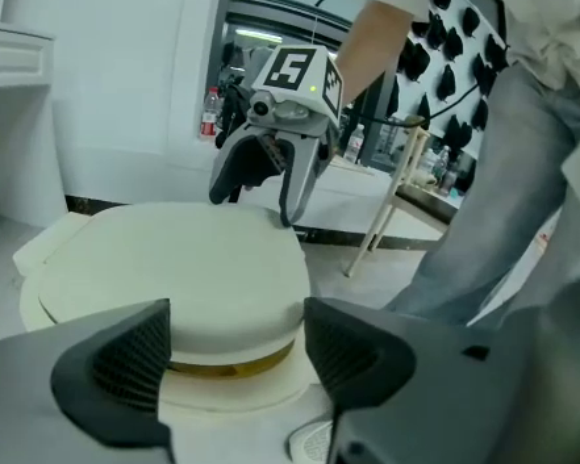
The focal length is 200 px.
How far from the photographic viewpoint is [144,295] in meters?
0.096

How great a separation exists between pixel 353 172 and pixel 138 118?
90.1cm

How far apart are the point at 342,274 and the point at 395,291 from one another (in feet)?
0.888

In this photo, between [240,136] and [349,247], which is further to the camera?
[349,247]

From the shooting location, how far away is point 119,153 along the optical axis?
20.96 inches

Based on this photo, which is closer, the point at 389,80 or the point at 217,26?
the point at 217,26

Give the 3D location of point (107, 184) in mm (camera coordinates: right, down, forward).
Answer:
(-746, -178, 579)

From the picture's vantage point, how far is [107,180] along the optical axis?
0.571 metres

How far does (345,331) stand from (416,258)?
1.358m

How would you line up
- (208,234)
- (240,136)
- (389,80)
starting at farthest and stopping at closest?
(389,80) → (240,136) → (208,234)

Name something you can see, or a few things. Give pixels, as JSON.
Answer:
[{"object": "thin dark-yellow strip", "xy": [238, 368]}]

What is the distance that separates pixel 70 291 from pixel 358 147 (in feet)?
3.797

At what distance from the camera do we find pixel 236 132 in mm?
223

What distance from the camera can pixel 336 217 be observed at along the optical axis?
96.2 cm

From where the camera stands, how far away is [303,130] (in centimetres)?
19.2

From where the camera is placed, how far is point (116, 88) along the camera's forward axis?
40.3 centimetres

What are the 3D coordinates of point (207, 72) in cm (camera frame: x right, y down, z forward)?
(-31.8, -67.8, 62.5)

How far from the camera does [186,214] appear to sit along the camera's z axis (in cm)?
14.4
